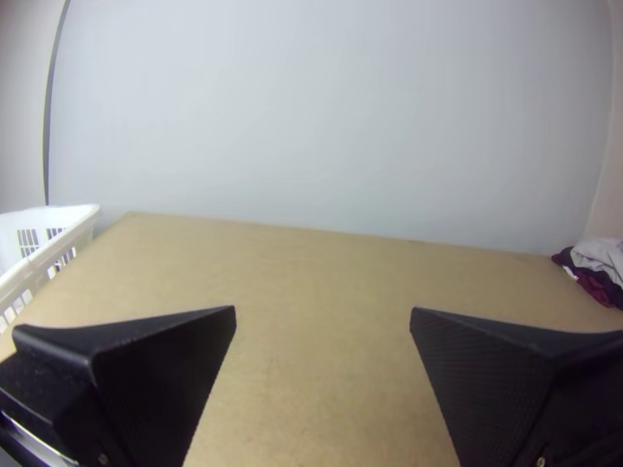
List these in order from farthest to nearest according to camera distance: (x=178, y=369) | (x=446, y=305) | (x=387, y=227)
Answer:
(x=387, y=227) > (x=446, y=305) > (x=178, y=369)

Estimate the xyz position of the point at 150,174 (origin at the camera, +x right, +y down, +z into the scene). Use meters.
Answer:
(-0.379, -0.141, 0.624)

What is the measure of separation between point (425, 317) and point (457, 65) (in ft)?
2.43

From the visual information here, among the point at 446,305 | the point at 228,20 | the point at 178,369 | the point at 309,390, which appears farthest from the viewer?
the point at 228,20

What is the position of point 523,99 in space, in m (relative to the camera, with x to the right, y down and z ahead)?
(0.602, -0.390, 0.630)

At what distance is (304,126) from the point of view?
62.4 centimetres

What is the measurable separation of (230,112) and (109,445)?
651mm

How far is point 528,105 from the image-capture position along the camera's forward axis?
2.090 feet

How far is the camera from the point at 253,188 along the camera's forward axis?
2.178 ft

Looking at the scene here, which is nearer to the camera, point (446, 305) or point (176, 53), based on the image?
point (446, 305)

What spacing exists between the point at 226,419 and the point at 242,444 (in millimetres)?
26

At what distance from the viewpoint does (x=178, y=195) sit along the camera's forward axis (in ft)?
2.13

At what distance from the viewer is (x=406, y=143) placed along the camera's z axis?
659mm

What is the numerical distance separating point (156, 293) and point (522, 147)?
93.4cm

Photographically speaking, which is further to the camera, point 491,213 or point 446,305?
point 491,213

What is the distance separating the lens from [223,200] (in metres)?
0.67

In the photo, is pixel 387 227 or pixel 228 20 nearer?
pixel 228 20

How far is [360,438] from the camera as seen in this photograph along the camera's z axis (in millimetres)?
186

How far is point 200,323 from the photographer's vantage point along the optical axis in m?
0.08

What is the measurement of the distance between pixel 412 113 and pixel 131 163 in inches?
26.51

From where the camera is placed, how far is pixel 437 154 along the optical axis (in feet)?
2.22

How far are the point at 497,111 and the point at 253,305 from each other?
2.512 ft

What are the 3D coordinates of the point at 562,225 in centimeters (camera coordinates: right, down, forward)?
(92.5, -3.6, 81.3)
